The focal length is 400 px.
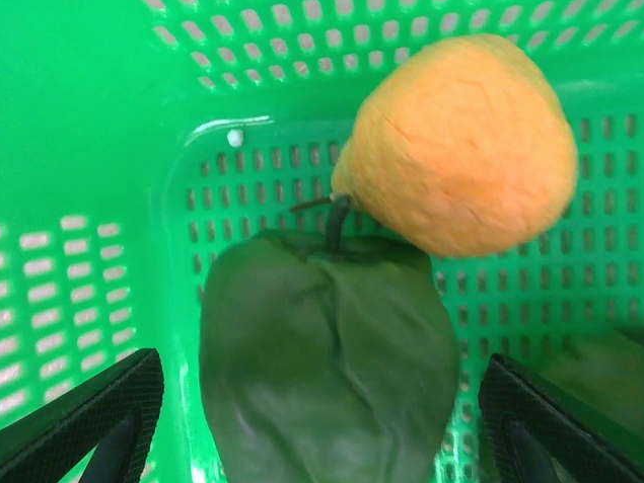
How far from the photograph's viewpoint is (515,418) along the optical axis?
8.1 centimetres

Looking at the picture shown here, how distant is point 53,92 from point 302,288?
74 mm

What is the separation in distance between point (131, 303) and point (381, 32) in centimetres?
11.2

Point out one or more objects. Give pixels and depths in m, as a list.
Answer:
- dark green pepper (322, 352): 0.088 m
- orange fruit (463, 145): 0.077 m

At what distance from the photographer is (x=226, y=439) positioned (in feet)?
0.30

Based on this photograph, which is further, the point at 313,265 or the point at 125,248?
the point at 125,248

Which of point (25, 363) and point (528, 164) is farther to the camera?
point (25, 363)

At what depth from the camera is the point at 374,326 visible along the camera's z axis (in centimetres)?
8.8

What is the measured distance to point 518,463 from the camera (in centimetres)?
8.0

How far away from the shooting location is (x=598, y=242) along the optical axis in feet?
0.42

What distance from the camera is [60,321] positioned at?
0.11 meters

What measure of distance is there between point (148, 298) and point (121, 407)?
2.55 inches

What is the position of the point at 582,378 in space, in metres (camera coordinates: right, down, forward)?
(0.079, 0.041, 0.120)

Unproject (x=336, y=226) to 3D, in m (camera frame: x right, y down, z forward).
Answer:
(0.004, -0.004, 0.105)

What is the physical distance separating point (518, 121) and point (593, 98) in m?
0.07

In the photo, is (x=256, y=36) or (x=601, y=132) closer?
(x=256, y=36)

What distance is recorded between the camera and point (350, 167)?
99 mm

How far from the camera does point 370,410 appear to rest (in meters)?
0.09
